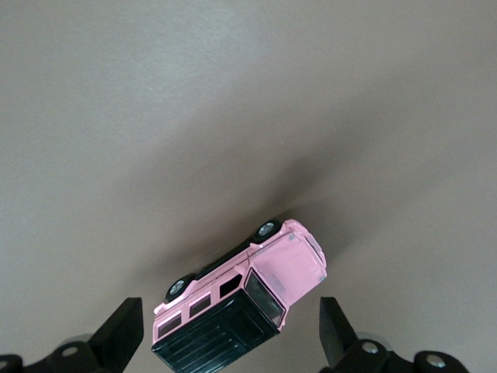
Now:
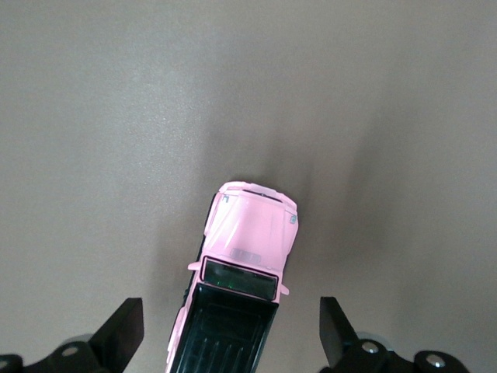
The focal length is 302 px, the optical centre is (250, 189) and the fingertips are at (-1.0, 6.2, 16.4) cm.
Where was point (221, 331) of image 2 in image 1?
[233, 329]
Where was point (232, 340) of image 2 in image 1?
[234, 337]
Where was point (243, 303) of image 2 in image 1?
[259, 318]
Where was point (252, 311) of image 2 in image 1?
[261, 328]
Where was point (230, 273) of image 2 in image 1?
[259, 290]
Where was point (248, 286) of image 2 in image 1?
[266, 307]
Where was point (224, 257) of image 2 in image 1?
[262, 276]
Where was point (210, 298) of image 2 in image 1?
[242, 303]
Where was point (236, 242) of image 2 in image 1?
[275, 269]
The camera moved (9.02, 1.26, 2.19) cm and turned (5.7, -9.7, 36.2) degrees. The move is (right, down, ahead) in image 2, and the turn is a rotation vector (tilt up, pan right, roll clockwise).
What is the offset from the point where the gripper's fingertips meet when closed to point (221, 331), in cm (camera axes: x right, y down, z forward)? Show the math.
Same point in image 1: (233, 329)
Lens distortion: small
Without the rotation = (233, 329) rotated by (-5.7, 9.7, -36.2) degrees = (385, 335)
Disparity in x = 385 − 221 = 164 px
Pixels from centre = 385 − 250 = 135 px
Depth = (focal length × move right − pixels from centre × move ahead) ÷ disparity = (302 × 9.02 − 135 × 2.19) ÷ 164 = (2724.04 − 295.65) ÷ 164 = 2428.39 ÷ 164 = 14.8 cm
Right of the camera = (x − centre x) × depth ÷ focal length = (221 − 250) × 14.8 ÷ 302 = -1.4 cm
Down from the camera = (y − centre y) × depth ÷ focal length = (331 − 189) × 14.8 ÷ 302 = 7.0 cm
From the fingertips = (right, down, depth) − fingertips = (-1.4, 7.0, 14.8) − (-1.0, 6.2, 16.4) = (-0.4, 0.8, -1.6) cm
Between the fingers? yes
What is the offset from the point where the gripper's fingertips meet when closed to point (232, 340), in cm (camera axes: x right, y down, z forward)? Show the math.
Same point in image 1: (234, 337)
Lens distortion: small
Without the rotation = (234, 337) rotated by (-5.7, 9.7, -36.2) degrees = (391, 342)
Disparity in x = 391 − 232 = 159 px
Pixels from centre = 391 − 250 = 141 px
Depth = (focal length × move right − pixels from centre × move ahead) ÷ disparity = (302 × 9.02 − 141 × 2.19) ÷ 159 = (2724.04 − 308.79) ÷ 159 = 2415.25 ÷ 159 = 15.2 cm
Right of the camera = (x − centre x) × depth ÷ focal length = (232 − 250) × 15.2 ÷ 302 = -0.9 cm
Down from the camera = (y − centre y) × depth ÷ focal length = (340 − 189) × 15.2 ÷ 302 = 7.6 cm
From the fingertips = (right, down, depth) − fingertips = (-0.9, 7.6, 15.2) − (-1.0, 6.2, 16.4) = (0.1, 1.4, -1.2) cm
Between the fingers? maybe
